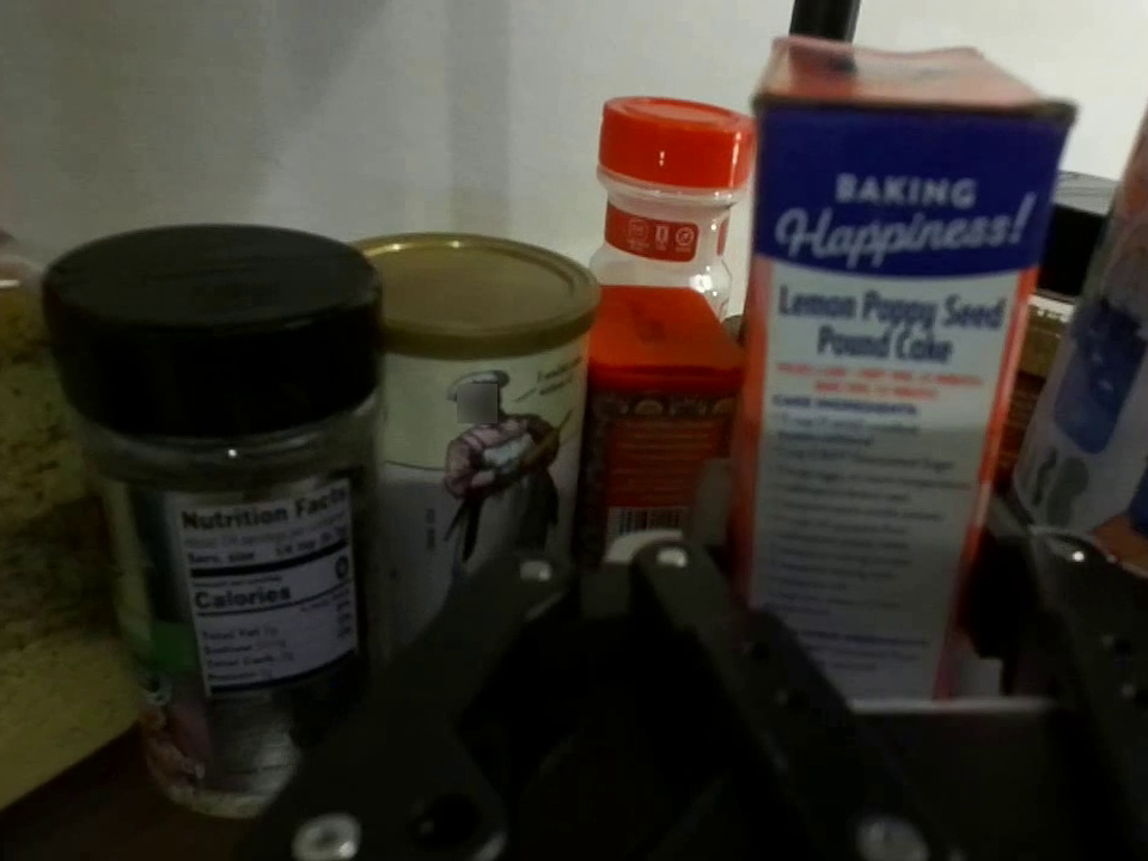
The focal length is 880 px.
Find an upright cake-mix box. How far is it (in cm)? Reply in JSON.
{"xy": [896, 372], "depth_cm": 11.7}
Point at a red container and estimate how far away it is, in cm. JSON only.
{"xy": [661, 443], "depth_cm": 25.1}
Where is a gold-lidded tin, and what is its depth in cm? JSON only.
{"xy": [482, 396], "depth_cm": 19.9}
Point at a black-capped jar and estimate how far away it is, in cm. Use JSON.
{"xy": [225, 516], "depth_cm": 15.5}
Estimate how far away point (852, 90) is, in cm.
10.4
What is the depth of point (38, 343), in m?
0.157
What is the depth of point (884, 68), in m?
0.118
